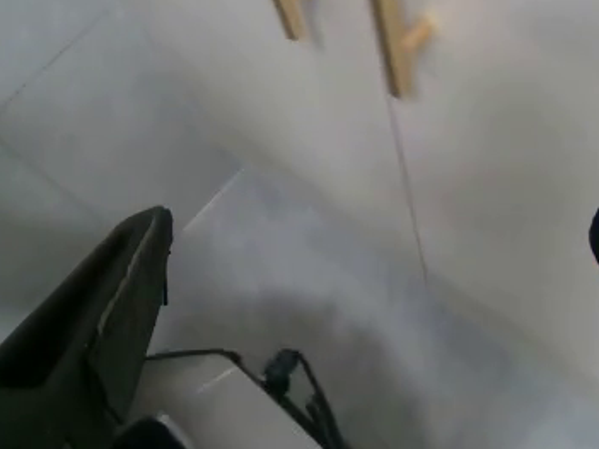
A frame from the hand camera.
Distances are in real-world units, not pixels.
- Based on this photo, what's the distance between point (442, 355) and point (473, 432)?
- Between point (442, 355) and point (473, 432), the distance is 112 millimeters.
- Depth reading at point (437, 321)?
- As far as I can tell, point (437, 321) is 815 millimeters from the camera.
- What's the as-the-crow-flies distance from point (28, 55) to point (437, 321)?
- The direct distance between point (28, 55) and point (437, 321) works out to 634 millimeters.
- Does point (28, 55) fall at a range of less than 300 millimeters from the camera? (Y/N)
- N
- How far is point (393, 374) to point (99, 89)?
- The distance from point (393, 374) to point (99, 89) is 563 millimeters.
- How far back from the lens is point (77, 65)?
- The distance between the lens and point (77, 65) is 716 millimeters.
